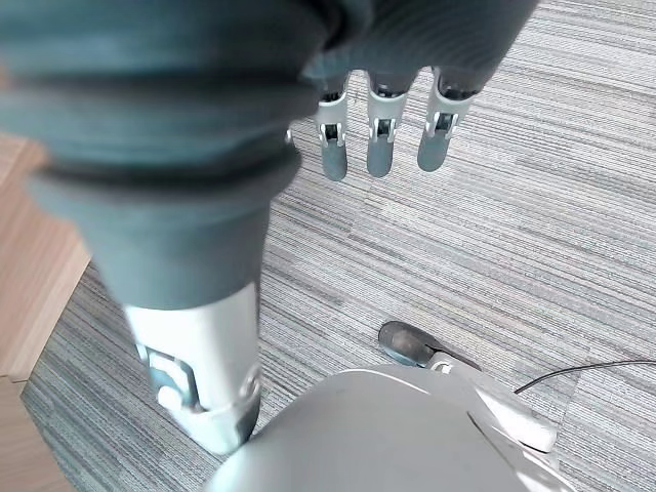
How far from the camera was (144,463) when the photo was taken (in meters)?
0.617

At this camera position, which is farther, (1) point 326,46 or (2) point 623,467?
(2) point 623,467

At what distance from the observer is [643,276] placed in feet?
1.650

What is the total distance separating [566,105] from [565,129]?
0.164 feet

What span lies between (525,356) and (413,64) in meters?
0.575

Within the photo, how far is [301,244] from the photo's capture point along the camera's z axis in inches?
25.17

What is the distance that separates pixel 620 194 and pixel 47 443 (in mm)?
1180

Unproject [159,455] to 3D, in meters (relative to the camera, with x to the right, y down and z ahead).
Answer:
(-0.290, 0.367, 0.615)

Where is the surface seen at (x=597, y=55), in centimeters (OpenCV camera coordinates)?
(52.2, -37.8, 58.6)

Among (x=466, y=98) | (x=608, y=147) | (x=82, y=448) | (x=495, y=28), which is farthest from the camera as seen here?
(x=82, y=448)

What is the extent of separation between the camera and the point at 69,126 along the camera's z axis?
0.140 ft

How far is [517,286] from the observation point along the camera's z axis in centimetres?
54.0

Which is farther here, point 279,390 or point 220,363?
point 279,390

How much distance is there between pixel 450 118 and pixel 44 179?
5.99 inches

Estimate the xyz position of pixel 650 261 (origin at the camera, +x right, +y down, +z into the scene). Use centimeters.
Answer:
(53.1, 0.0, 50.3)

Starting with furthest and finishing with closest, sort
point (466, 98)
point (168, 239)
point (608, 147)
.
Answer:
point (608, 147) → point (466, 98) → point (168, 239)

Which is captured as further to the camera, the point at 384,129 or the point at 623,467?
the point at 623,467

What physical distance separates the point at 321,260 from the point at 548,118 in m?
0.484

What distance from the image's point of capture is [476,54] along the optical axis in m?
0.080

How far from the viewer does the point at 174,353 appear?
0.217 ft

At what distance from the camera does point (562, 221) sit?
0.545 metres

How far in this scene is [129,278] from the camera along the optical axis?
57 millimetres

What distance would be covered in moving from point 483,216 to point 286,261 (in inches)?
14.51
